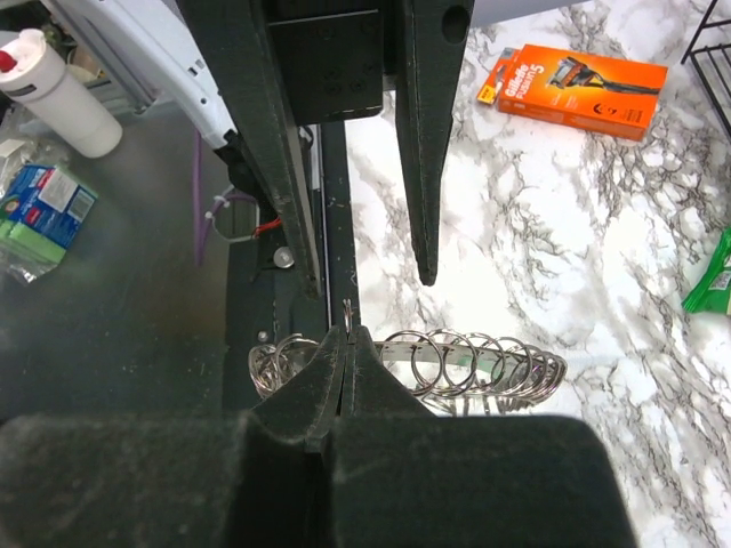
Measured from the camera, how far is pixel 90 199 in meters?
0.659

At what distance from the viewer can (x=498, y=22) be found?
0.663 metres

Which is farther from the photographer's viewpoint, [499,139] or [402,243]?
[499,139]

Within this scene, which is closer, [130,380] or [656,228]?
[656,228]

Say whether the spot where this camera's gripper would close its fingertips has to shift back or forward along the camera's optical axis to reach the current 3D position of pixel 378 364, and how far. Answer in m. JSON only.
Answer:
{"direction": "back", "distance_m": 0.043}

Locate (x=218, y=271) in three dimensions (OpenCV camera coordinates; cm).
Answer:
(-19.0, -0.7, 56.7)

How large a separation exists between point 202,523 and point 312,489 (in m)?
0.025

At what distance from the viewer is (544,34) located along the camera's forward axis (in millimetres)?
631

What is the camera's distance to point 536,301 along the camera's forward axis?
471mm

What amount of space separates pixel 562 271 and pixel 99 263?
0.596m

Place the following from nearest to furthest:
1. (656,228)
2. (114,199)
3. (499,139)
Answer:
(656,228)
(499,139)
(114,199)

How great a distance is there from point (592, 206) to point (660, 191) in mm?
75

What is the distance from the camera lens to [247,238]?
1.903 ft

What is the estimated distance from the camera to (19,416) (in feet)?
1.762

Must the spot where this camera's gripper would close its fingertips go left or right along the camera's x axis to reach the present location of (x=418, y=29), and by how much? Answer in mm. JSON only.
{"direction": "right", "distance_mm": 20}

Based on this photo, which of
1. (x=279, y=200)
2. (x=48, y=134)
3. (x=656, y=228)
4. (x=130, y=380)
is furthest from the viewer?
(x=48, y=134)

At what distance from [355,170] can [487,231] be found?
19.4 centimetres

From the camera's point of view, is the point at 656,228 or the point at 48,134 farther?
the point at 48,134

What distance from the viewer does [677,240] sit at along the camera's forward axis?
1.535 ft

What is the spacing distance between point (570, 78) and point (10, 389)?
805 millimetres

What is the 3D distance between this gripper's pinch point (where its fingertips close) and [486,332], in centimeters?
34.6

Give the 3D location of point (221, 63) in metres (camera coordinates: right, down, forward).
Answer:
(-0.041, -0.059, 0.123)

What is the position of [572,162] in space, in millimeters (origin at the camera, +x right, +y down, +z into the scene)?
(244, -136, 533)

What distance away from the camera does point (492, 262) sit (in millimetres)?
500

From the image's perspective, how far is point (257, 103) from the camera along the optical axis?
12.9cm

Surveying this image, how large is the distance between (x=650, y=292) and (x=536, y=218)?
0.458 feet

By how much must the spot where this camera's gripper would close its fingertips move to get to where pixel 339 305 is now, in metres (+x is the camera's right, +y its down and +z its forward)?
(-0.027, 0.014, 0.369)
